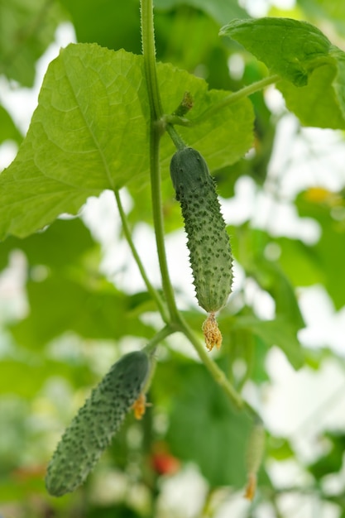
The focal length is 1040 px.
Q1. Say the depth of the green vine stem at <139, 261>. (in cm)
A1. The camera is 64.1 cm from the green vine stem at <139, 261>.

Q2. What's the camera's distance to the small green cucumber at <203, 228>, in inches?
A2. I'd estimate 21.0 in.

